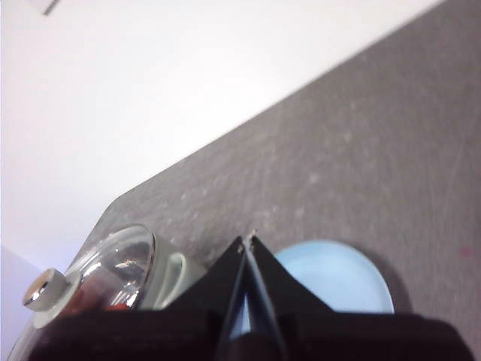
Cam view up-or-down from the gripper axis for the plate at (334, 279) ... Down
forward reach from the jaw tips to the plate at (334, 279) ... 7.4 inches
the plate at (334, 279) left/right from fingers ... Right: 3.8 inches
